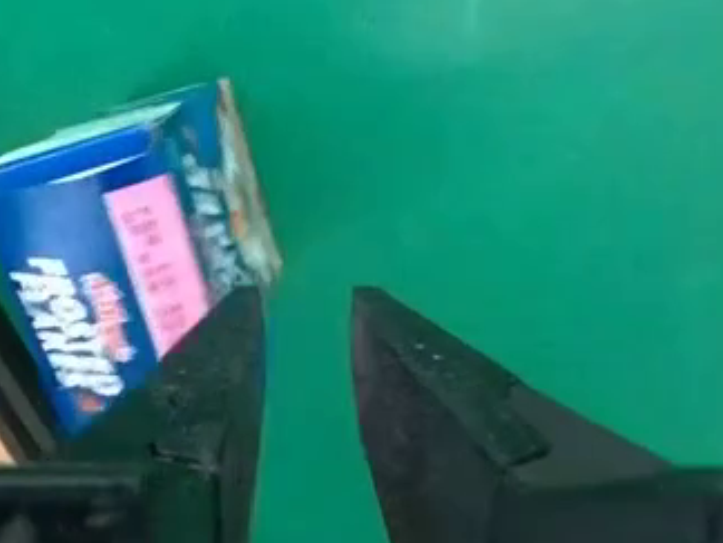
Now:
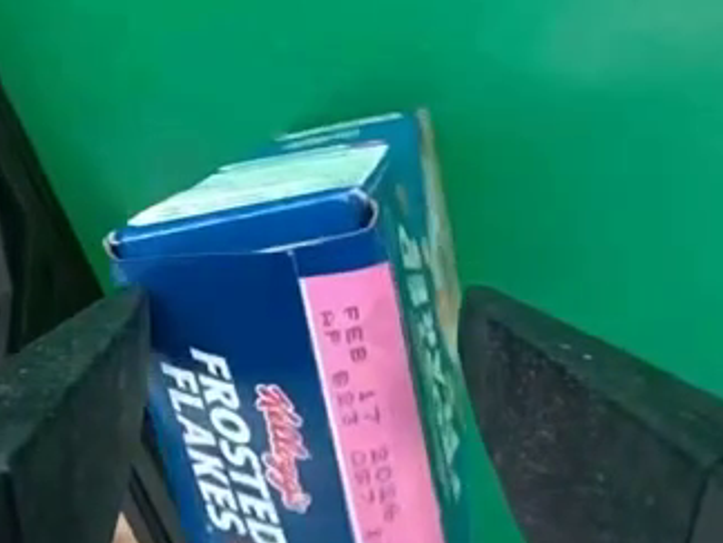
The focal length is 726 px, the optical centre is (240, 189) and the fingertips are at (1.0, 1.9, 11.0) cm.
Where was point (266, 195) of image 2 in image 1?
[82, 136]
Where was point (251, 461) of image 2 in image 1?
[85, 332]
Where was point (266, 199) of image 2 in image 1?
[81, 139]
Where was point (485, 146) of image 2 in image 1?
[287, 114]
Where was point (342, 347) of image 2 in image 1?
[141, 236]
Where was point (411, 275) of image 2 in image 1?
[199, 192]
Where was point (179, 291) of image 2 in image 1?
[19, 214]
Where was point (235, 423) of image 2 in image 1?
[70, 306]
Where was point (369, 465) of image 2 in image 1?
[170, 316]
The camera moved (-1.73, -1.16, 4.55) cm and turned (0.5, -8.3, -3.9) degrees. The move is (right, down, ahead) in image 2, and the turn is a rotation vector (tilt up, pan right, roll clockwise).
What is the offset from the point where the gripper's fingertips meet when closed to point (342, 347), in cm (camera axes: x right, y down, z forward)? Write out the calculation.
Same point in image 1: (141, 236)
Lens distortion: small
Without the rotation = (141, 236) rotated by (-0.5, 8.3, 3.9) degrees = (244, 239)
Disparity in y = 239 - 347 = -108 px
Pixels from centre = 239 - 189 = 50 px
Depth = (focal length × move down - pixels from centre × move ahead) / disparity = (726 × (-1.16) - 50 × 4.55) / (-108) = (-842.16 - 227.5) / (-108) = -1069.66 / (-108) = 9.9 cm
Right of the camera = (x - centre x) × depth / focal length = (342 - 240) × 9.9 / 726 = 1.4 cm
Down from the camera = (y - centre y) × depth / focal length = (347 - 189) × 9.9 / 726 = 2.2 cm
From the fingertips = (right, down, depth) - fingertips = (1.4, 2.2, 9.9) - (1.0, 1.9, 11.0) = (0.4, 0.3, -1.1) cm
Would closing now pinch that exact spot? yes
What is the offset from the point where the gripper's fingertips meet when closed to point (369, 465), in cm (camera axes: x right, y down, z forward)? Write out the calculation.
Same point in image 1: (170, 316)
Lens distortion: small
Without the rotation = (170, 316) rotated by (-0.5, 8.3, 3.9) degrees = (267, 321)
Disparity in y = 321 - 465 = -144 px
Pixels from centre = 321 - 189 = 132 px
Depth = (focal length × move down - pixels from centre × move ahead) / disparity = (726 × (-1.16) - 132 × 4.55) / (-144) = (-842.16 - 600.6) / (-144) = -1442.76 / (-144) = 10.0 cm
Right of the camera = (x - centre x) × depth / focal length = (369 - 240) × 10.0 / 726 = 1.8 cm
Down from the camera = (y - centre y) × depth / focal length = (465 - 189) × 10.0 / 726 = 3.8 cm
From the fingertips = (right, down, depth) - fingertips = (1.8, 3.8, 10.0) - (1.0, 1.9, 11.0) = (0.8, 1.9, -1.0) cm
Would closing now pinch that exact spot? maybe
